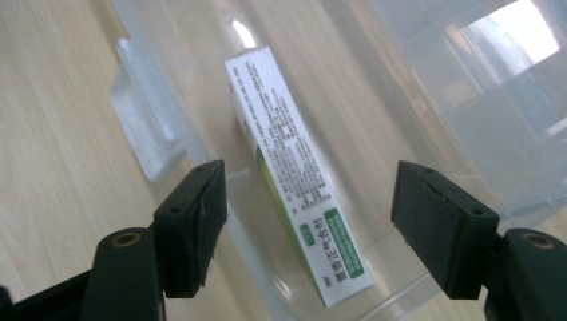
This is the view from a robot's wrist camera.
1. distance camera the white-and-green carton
About 15.1 cm
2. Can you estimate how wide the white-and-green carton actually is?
About 2.9 cm
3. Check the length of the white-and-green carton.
About 13.8 cm
